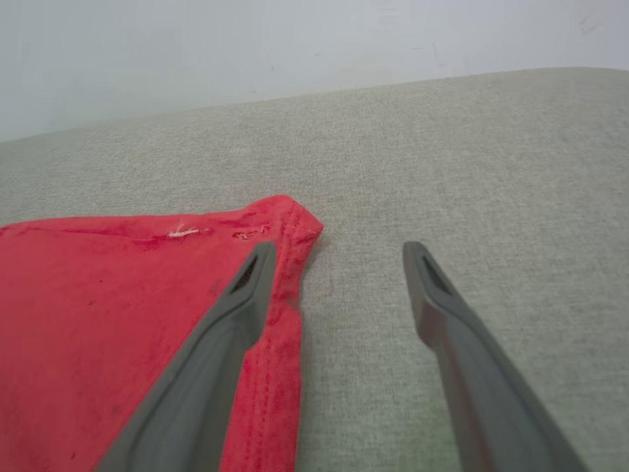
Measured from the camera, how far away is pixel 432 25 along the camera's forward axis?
0.419m

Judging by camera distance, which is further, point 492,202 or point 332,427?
point 492,202

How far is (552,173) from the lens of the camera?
0.181m

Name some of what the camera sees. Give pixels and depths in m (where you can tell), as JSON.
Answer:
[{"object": "red hem", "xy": [284, 275]}, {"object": "pale wall", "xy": [244, 52], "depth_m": 0.456}]

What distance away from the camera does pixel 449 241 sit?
15.9 centimetres

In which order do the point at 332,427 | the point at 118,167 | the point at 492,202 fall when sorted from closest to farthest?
1. the point at 332,427
2. the point at 492,202
3. the point at 118,167

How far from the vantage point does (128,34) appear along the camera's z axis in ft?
1.452

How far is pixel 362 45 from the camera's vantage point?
1.452 ft

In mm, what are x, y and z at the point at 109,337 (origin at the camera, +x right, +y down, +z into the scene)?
(-95, 47, 152)

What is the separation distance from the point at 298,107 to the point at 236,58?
236mm

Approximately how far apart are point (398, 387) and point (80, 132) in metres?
0.400

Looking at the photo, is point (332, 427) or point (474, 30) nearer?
point (332, 427)

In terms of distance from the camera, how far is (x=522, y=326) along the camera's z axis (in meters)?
0.126

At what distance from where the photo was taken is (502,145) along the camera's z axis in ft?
0.673

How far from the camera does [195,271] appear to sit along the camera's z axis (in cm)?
16.7

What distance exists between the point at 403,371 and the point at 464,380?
0.209ft

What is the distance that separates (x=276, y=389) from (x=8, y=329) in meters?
0.150

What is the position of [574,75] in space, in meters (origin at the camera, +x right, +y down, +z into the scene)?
(0.245, -0.151, 0.275)
